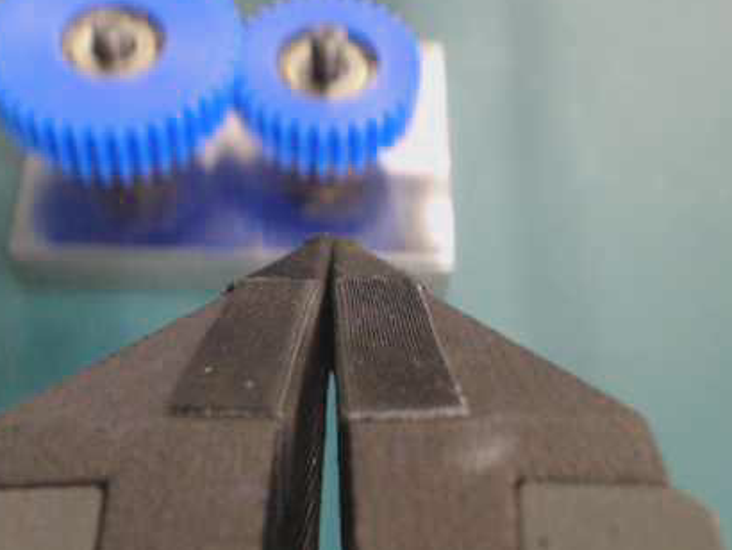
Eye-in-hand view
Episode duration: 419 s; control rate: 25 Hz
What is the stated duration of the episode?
419 s
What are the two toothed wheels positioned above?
A white base
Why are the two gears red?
The two gears are not red; they are blue.
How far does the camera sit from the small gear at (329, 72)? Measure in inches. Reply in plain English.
I'd estimate 15.0 inches.
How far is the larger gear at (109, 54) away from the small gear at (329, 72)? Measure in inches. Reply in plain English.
Approximately 2.9 inches.
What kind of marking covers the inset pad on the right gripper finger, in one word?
Lines
